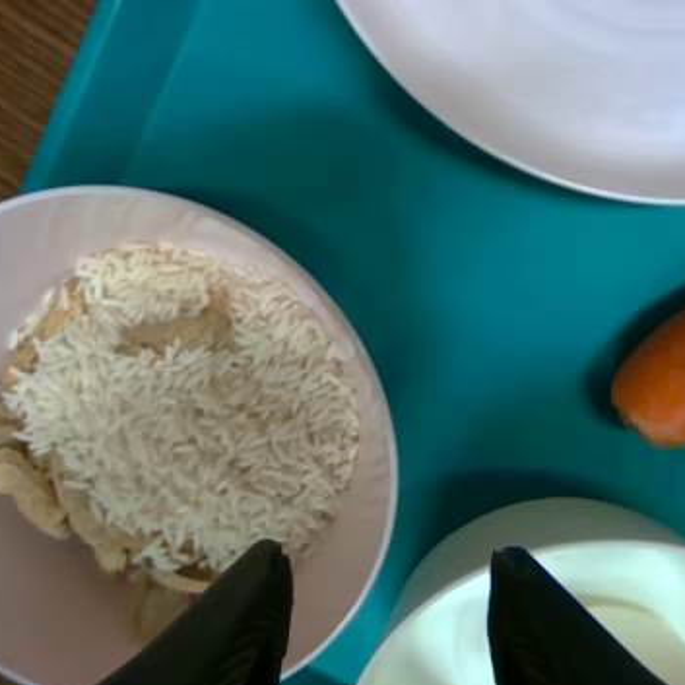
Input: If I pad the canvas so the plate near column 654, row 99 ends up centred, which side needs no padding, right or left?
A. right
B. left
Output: B
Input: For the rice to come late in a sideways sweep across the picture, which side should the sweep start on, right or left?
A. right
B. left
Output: A
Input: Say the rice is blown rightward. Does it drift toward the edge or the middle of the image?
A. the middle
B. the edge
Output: A
